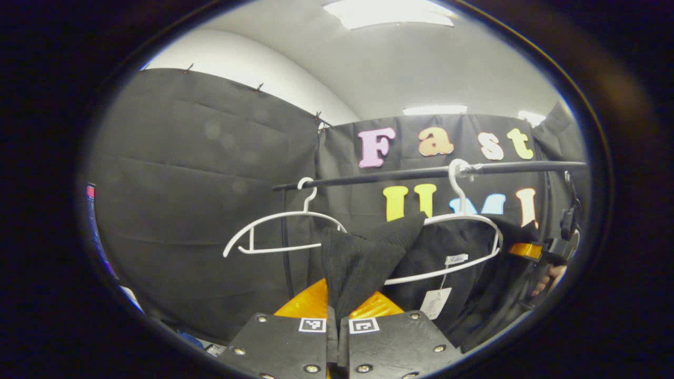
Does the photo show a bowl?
No
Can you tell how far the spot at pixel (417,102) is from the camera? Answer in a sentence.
From the viewpoint of this photo, the spot at pixel (417,102) is 2.39m away.
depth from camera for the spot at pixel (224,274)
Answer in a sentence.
The z-distance from the camera to the spot at pixel (224,274) is 0.62m.
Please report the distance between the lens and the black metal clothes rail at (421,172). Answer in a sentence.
The photo places the black metal clothes rail at (421,172) at a depth of 0.26m.
